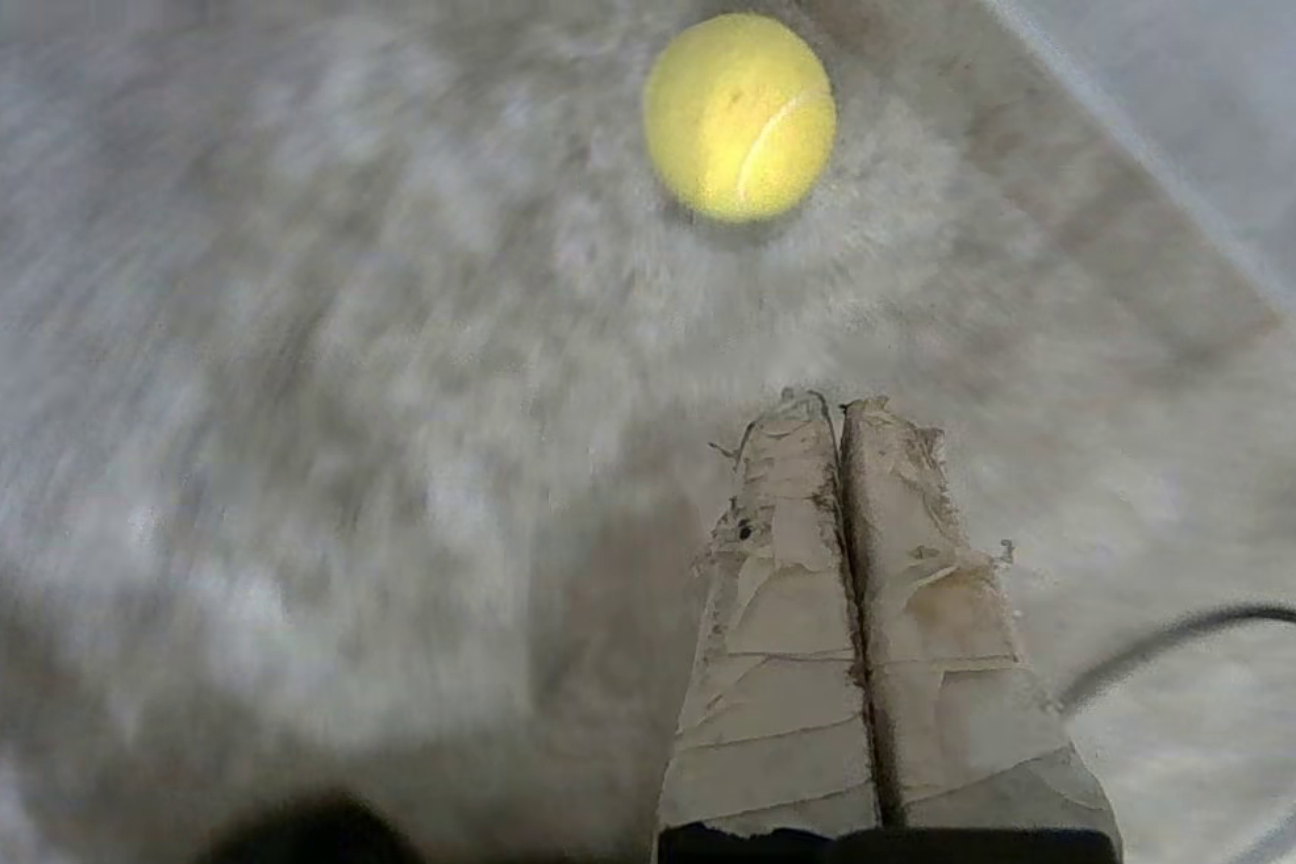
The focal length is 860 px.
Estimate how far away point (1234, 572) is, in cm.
44.0
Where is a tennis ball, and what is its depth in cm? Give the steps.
Pixel: (738, 113)
Endpoints: (643, 123), (838, 112)
Apparent span = √((838 - 643)² + (123 - 112)²) = 195 px
Actual span ≈ 6.4 cm
Distance = focal length · actual span / apparent span = 860 · 6.4 / 195 = 28.2 cm
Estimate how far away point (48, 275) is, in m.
0.342
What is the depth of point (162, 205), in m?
0.330
